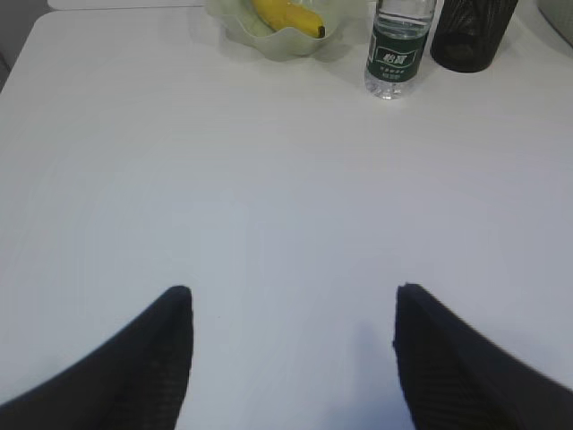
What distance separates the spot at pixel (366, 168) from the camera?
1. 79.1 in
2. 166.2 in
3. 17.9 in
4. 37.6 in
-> 3
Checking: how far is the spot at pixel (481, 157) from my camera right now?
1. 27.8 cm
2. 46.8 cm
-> 2
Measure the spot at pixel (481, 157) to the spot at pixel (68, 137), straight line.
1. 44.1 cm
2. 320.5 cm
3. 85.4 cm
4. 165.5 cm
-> 1
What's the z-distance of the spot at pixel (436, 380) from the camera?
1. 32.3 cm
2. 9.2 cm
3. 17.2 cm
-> 2
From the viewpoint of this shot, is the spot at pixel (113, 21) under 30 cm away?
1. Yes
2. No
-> 2
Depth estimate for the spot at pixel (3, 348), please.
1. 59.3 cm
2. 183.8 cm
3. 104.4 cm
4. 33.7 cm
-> 4
